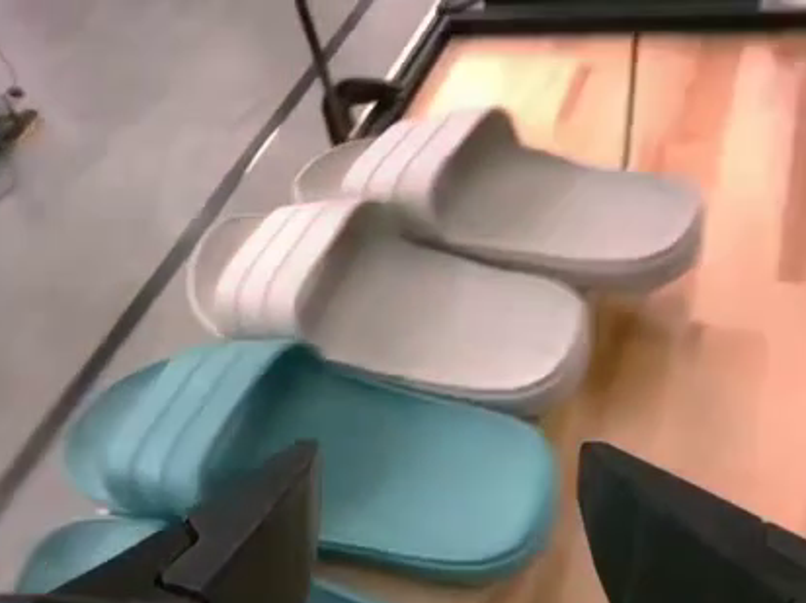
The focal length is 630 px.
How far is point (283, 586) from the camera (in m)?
0.09
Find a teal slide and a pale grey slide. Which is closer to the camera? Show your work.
Teal slide: at (438, 475), depth: about 28.3 cm
Pale grey slide: at (547, 215), depth: about 36.3 cm
Depths: 28.3 < 36.3
Closer to the camera: teal slide
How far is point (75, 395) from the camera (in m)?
1.74
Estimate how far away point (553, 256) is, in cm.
34.1
